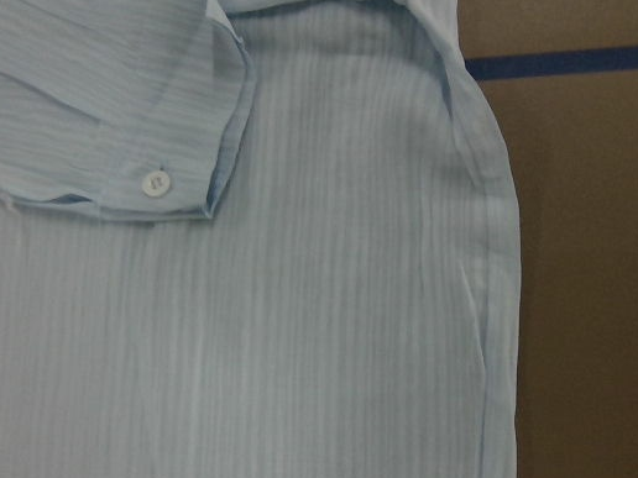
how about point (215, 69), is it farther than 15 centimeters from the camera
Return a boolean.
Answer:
true
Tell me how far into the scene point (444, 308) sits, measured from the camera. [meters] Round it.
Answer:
Its depth is about 0.23 meters.
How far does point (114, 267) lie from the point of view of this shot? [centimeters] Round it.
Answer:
I'd say 26 centimeters.
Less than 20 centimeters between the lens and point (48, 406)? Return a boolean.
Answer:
false
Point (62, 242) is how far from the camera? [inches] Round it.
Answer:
I'd estimate 10 inches.
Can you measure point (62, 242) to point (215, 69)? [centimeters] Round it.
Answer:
I get 10 centimeters.
